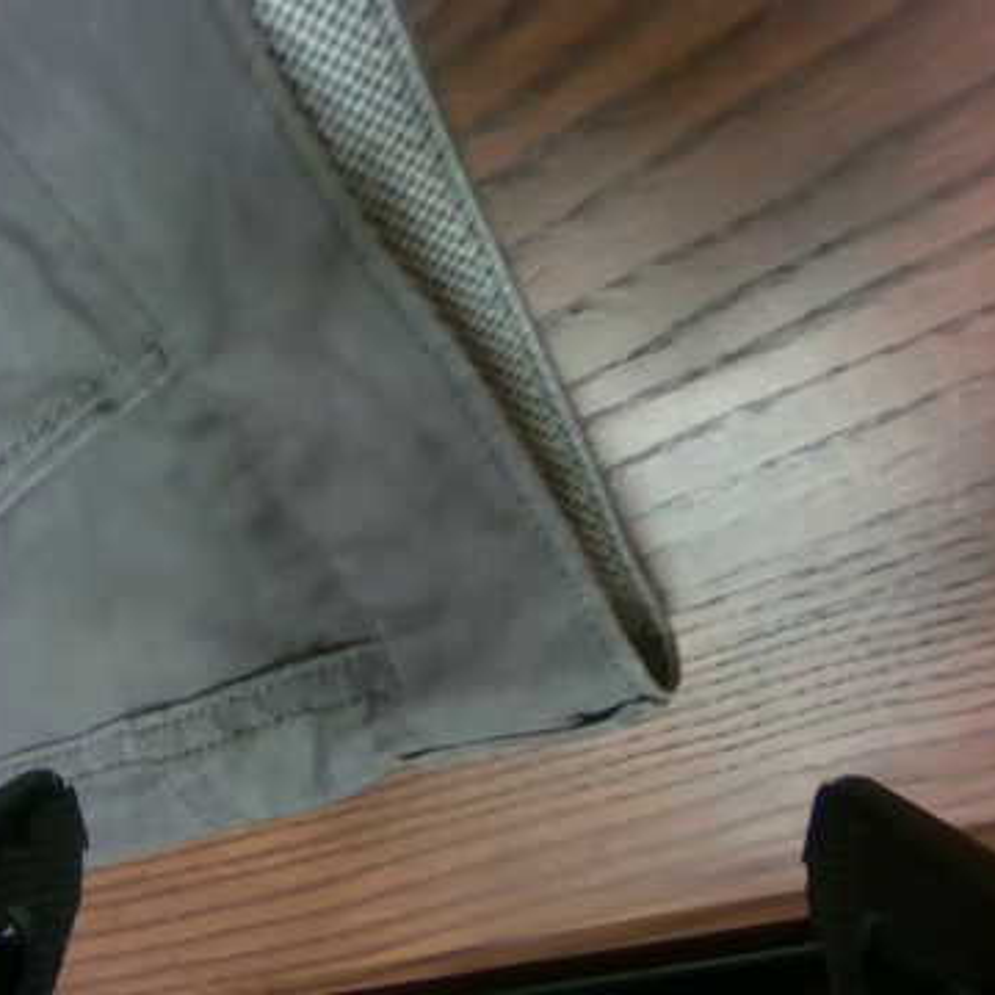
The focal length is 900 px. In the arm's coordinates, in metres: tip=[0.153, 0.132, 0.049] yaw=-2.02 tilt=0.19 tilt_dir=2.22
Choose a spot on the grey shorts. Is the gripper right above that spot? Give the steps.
Grey shorts: pixel (84, 485)
Where the gripper would land: (477, 495)
Offset right in the picture ≈ -0.067 m
Offset up in the picture ≈ -0.002 m
Picture right, in the arm's axes = (cos(yaw), sin(yaw)) = (cos(-2.02), sin(-2.02)) = (-0.434, -0.901)
Picture up, in the arm's axes = (-sin(yaw), cos(yaw)) = (0.901, -0.434)
Move = offset right × picture right + offset up × picture up = -0.067 × (-0.434, -0.901) + (-0.002) × (0.901, -0.434) = (0.027, 0.061) m
Goal = tip + move = (0.153, 0.132) + (0.027, 0.061) = (0.180, 0.193) m
Distance to move = √(0.027² + 0.061²) = 0.067 m
Lined up (within 0.02 m)? 0.067 ≥ 0.02, so no
